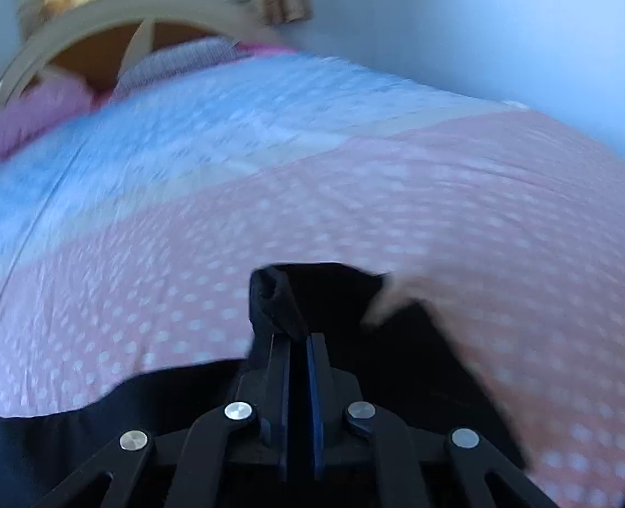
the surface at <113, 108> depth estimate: 1010 millimeters
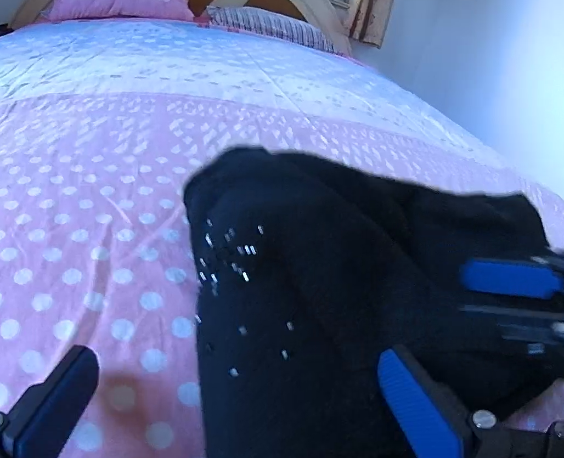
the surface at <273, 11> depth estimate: 1754 millimeters
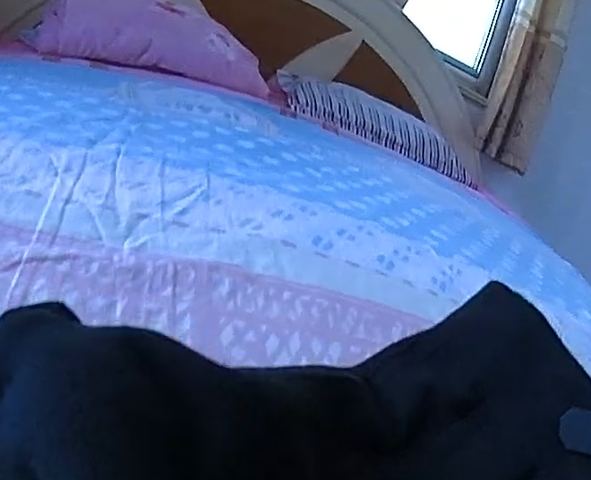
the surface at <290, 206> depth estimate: 618 millimeters
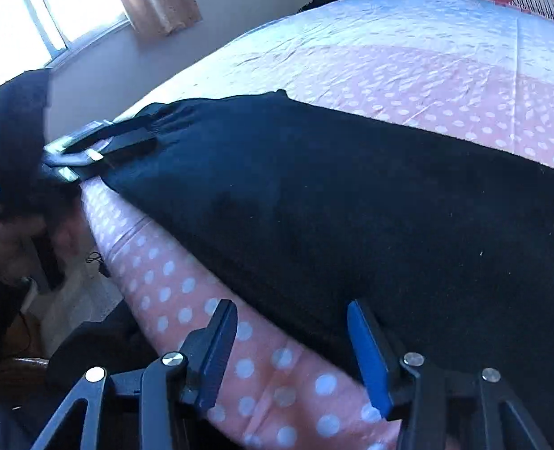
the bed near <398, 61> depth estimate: 278 millimeters
